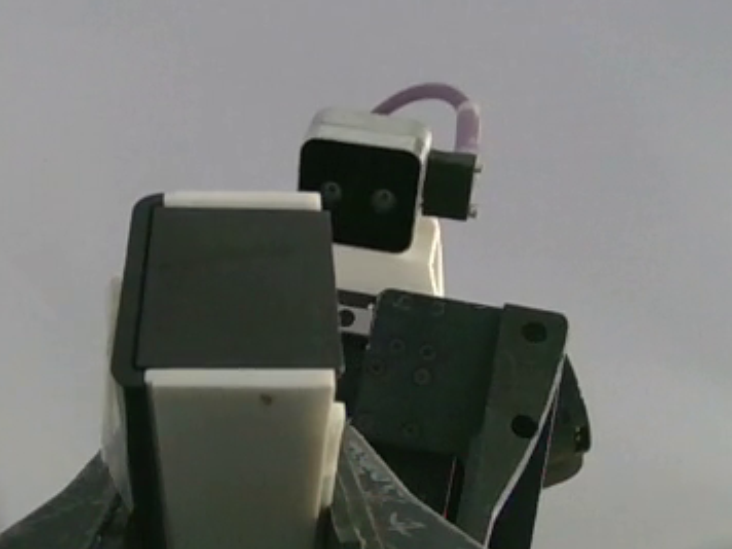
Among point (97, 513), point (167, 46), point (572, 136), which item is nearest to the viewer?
point (97, 513)

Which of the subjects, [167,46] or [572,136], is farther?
[572,136]

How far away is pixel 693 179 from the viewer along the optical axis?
2.652 ft

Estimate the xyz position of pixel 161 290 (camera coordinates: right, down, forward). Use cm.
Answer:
(-2.2, 0.2, 9.1)

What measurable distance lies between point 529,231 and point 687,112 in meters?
0.162

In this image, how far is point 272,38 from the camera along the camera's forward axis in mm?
749

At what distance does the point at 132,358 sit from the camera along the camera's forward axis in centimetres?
8.4

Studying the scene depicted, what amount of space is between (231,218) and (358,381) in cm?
19.4

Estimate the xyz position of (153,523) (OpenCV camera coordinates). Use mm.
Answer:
(-25, 29, 99)

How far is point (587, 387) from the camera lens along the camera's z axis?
85.1 centimetres

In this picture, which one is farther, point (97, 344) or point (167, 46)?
point (97, 344)

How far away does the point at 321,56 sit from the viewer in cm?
75.6

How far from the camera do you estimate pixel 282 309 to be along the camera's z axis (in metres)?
0.091

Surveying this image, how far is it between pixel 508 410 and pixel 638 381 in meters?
0.637

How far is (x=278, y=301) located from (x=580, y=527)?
2.861 feet

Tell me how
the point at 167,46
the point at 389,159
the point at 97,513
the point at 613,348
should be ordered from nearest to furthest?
the point at 97,513 → the point at 389,159 → the point at 167,46 → the point at 613,348

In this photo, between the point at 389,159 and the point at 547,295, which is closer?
the point at 389,159

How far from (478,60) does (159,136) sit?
0.276 meters

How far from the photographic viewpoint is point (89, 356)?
798mm

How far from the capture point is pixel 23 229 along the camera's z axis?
30.00 inches

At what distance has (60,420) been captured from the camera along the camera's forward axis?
0.810m

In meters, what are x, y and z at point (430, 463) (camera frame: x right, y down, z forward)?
(0.019, 0.059, 0.278)

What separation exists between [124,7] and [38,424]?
1.279ft
